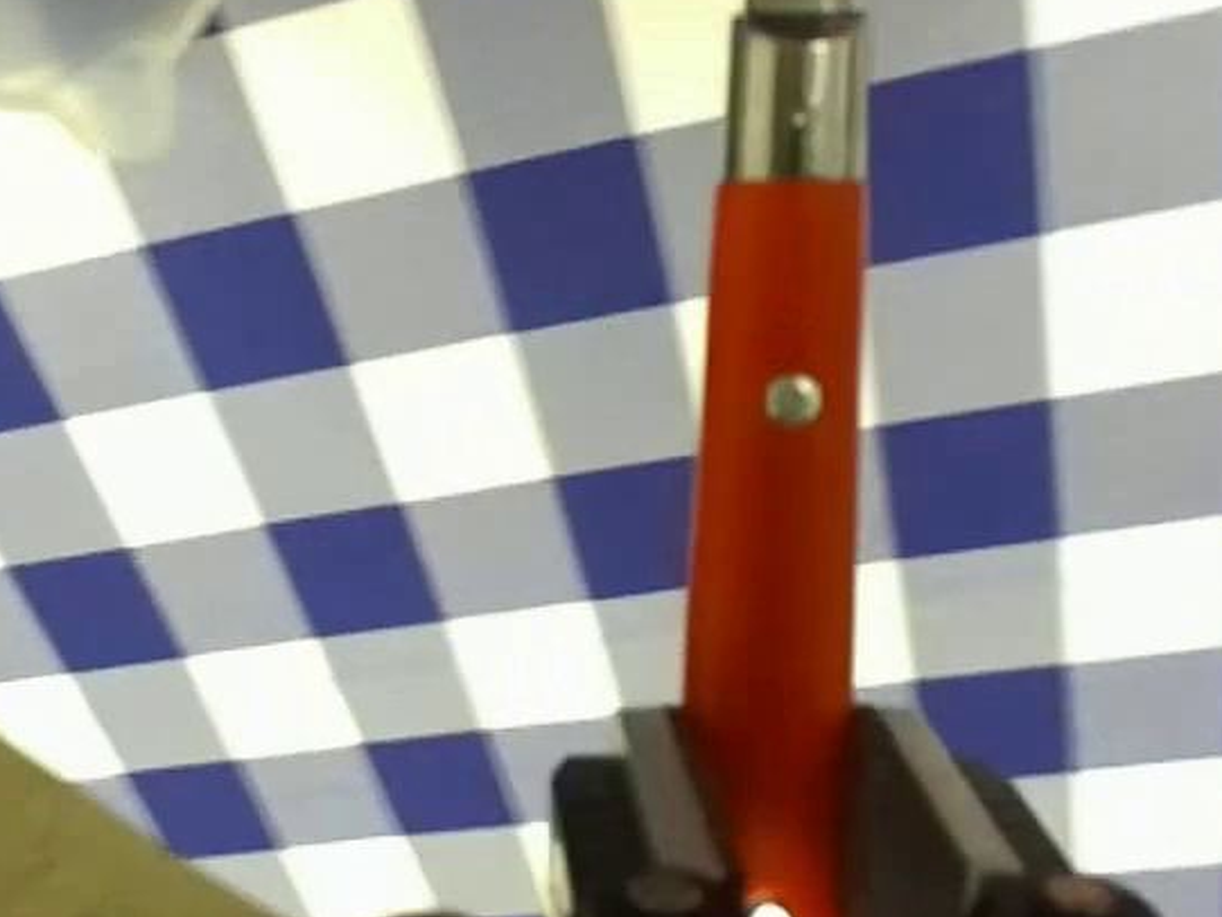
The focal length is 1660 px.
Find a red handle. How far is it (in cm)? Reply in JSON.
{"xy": [775, 538], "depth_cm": 15.5}
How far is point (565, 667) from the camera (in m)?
0.471
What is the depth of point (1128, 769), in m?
0.467
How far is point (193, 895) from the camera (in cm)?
170.6
